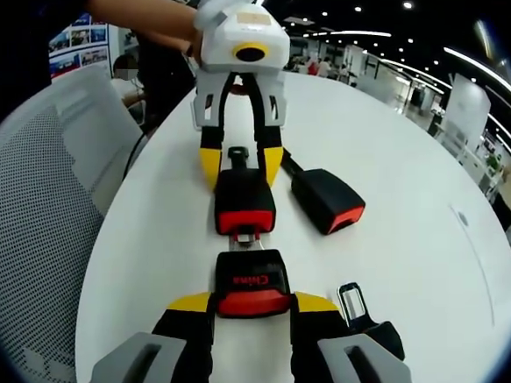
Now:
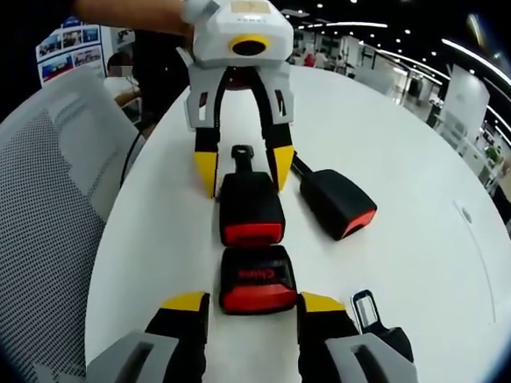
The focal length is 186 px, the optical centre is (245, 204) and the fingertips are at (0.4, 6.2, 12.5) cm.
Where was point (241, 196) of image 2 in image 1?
[236, 189]
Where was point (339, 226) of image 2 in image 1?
[327, 221]
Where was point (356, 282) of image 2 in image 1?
[343, 274]
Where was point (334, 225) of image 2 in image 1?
[322, 220]
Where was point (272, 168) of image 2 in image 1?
[261, 167]
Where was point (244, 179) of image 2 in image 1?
[239, 174]
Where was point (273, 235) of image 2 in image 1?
[265, 223]
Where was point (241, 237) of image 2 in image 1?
[232, 226]
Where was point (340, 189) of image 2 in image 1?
[329, 187]
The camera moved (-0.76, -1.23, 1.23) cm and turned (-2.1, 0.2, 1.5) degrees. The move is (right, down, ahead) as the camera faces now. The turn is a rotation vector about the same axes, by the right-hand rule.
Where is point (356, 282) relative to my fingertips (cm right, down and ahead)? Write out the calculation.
Match in image 1: (343, 274)
Lens distortion: too large to triangulate
Depth ≈ 13.4 cm
Right of the camera ≈ 9.8 cm
Down from the camera ≈ 6.9 cm
From the fingertips = (right, down, depth) - fingertips = (9.8, 6.9, 13.4) - (0.4, 6.2, 12.5) = (9.4, 0.7, 0.9) cm
Between the fingers? no
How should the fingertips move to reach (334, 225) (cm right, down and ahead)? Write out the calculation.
Match in image 1: (322, 220)
Lens distortion: too large to triangulate
Depth ≈ 15.3 cm
Right of the camera ≈ 7.9 cm
Down from the camera ≈ 1.9 cm
From the fingertips = (right, down, depth) - fingertips = (7.9, 1.9, 15.3) - (0.4, 6.2, 12.5) = (7.5, -4.3, 2.8) cm
Between the fingers? no
